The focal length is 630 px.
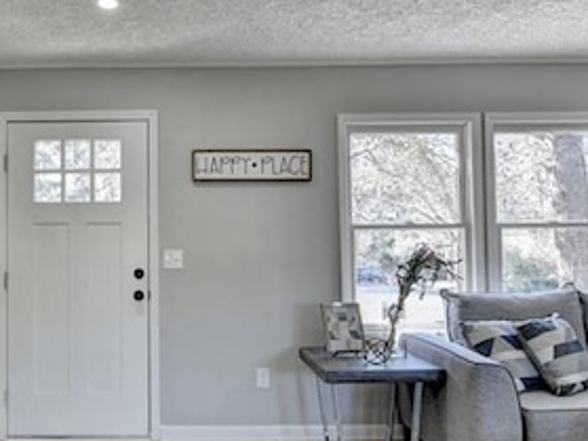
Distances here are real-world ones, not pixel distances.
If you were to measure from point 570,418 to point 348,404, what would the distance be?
4.27ft

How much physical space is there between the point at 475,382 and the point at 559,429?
0.39 metres

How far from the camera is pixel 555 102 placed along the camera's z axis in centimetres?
426

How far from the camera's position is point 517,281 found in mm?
4187

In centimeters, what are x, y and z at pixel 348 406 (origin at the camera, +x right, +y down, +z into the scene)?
(31, 115, 397)

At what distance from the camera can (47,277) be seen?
3.69 m

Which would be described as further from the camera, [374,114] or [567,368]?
[374,114]

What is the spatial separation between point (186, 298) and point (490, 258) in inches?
73.5

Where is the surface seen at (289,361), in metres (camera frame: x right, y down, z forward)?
(-0.05, 0.88, 3.92)

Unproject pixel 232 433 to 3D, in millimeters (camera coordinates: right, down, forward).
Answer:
(-394, 1319, 3847)

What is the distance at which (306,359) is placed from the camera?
3578 mm

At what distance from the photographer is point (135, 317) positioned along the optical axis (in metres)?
3.77

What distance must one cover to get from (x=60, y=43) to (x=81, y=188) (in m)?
0.89

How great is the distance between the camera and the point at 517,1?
3195 millimetres

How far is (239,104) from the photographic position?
3.94m

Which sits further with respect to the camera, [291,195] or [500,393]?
[291,195]

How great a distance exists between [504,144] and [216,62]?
1.86m

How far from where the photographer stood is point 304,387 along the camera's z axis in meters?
3.93

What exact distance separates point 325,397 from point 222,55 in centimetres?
215

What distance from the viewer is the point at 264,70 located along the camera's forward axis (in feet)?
13.1

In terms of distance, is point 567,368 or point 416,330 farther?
point 416,330
